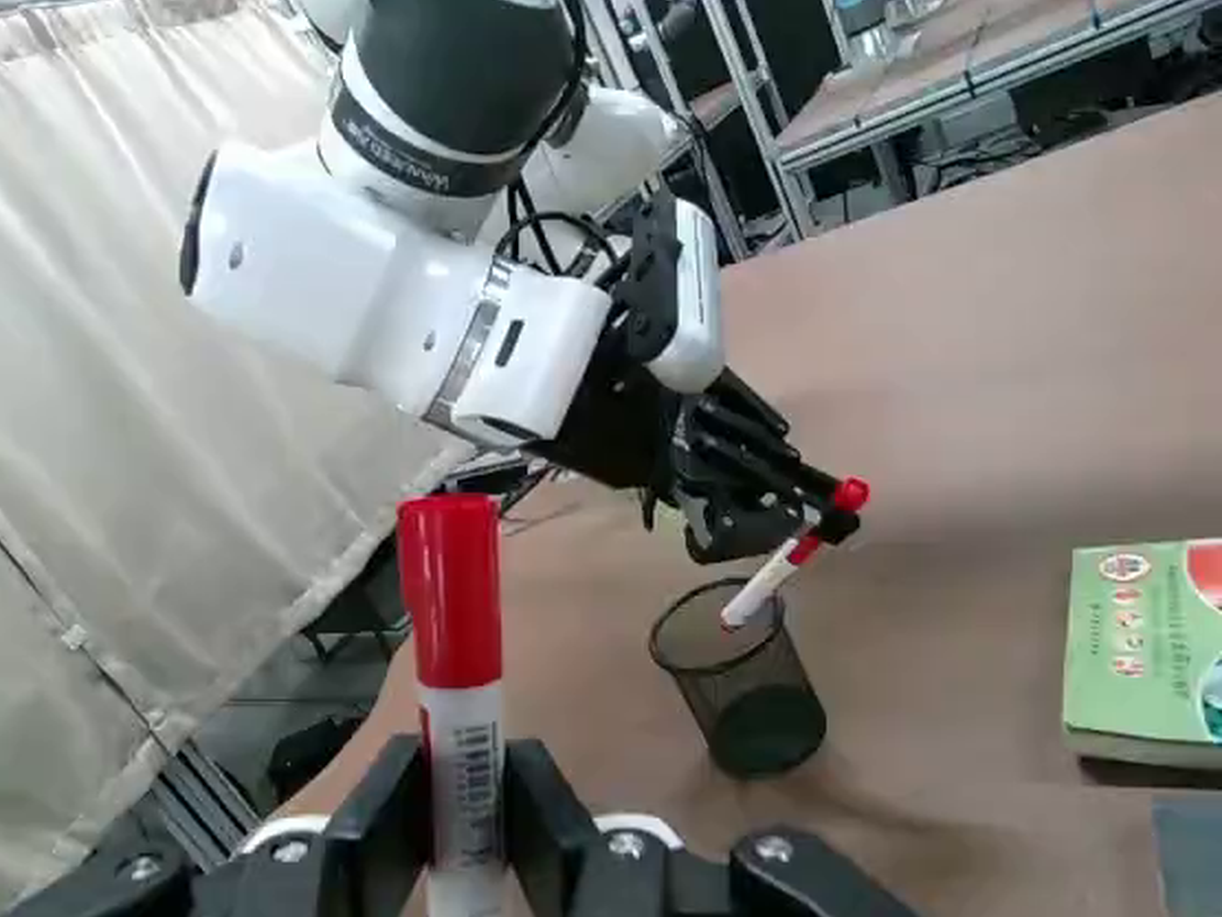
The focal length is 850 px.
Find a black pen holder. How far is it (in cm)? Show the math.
Pixel: (741, 678)
Edges: (696, 587), (788, 770)
Span in pixels = sqrt((788 - 696)**2 + (770 - 587)**2) = 205 px
Actual span ~ 12.8 cm
Depth = focal length * actual span / span in pixels = 850 * 12.8 / 205 = 53.1 cm
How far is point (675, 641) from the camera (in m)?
0.547
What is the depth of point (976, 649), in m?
0.552
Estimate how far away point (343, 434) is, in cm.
172.5
